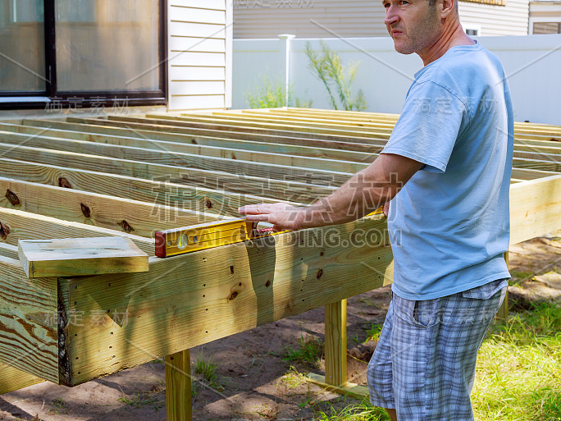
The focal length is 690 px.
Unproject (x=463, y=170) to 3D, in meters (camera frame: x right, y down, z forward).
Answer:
(0.54, -0.12, 2.04)

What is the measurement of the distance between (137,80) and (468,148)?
6064mm

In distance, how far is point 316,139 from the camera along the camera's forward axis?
5.67 metres

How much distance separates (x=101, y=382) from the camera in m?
4.37

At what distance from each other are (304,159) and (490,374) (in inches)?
68.2

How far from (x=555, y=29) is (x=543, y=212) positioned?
829 inches

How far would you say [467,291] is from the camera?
2.11 m

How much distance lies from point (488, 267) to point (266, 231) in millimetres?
815

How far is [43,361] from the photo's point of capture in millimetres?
2012

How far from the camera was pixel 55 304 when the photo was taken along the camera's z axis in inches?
75.8

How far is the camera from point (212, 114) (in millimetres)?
7848

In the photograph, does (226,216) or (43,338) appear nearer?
(43,338)

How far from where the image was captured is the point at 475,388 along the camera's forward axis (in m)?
3.93

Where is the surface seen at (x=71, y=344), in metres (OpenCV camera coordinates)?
(-0.59, 0.38, 1.95)

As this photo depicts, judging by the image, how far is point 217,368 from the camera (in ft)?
15.0

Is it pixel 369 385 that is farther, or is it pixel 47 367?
pixel 369 385

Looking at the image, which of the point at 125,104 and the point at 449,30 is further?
the point at 125,104

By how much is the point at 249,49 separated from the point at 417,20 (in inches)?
526

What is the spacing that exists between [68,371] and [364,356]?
310cm

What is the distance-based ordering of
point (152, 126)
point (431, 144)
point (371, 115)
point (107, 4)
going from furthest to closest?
point (371, 115) → point (107, 4) → point (152, 126) → point (431, 144)

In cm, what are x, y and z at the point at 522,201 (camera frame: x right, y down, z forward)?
(128, -5, 367)

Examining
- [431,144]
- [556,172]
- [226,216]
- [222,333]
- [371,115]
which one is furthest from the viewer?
[371,115]

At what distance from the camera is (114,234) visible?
7.79 feet
